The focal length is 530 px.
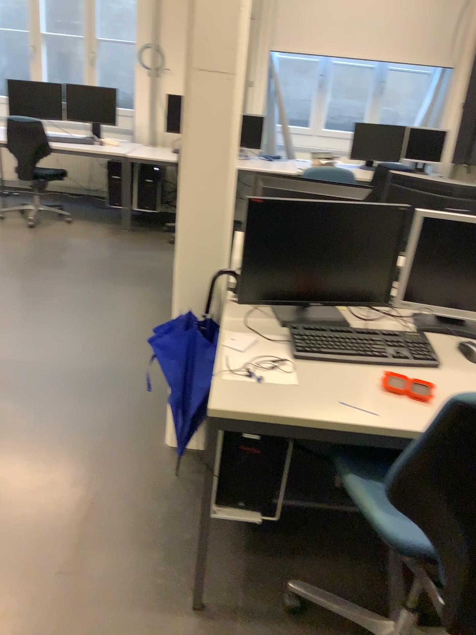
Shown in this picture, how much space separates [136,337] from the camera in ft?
10.4

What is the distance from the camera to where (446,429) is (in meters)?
0.96

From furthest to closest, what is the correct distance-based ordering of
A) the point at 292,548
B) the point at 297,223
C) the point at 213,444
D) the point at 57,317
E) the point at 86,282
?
1. the point at 86,282
2. the point at 57,317
3. the point at 292,548
4. the point at 297,223
5. the point at 213,444

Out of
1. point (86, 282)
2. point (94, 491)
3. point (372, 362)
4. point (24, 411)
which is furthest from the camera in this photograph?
point (86, 282)

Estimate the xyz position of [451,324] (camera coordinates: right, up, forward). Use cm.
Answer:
(74, -5, 183)

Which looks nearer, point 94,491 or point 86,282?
point 94,491

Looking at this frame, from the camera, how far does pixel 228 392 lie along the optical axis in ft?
4.52

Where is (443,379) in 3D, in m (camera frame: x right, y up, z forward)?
(0.60, -0.20, 1.52)

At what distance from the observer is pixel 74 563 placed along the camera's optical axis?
1697 mm

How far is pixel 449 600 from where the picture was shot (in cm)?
108

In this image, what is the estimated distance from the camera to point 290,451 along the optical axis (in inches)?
66.5

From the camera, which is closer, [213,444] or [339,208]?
[213,444]

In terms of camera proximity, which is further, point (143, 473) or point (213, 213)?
point (143, 473)

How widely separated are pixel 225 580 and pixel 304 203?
1.24m

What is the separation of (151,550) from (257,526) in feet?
1.27

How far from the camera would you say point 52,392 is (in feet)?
8.41

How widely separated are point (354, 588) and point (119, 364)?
1.66 meters

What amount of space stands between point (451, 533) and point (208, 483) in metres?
0.76

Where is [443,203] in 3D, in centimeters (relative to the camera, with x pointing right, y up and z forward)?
(82, 43, 211)

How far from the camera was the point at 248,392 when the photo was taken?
139cm

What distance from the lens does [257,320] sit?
70.8 inches

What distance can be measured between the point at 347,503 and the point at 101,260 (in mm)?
3047

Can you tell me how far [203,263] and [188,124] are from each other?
1.58ft
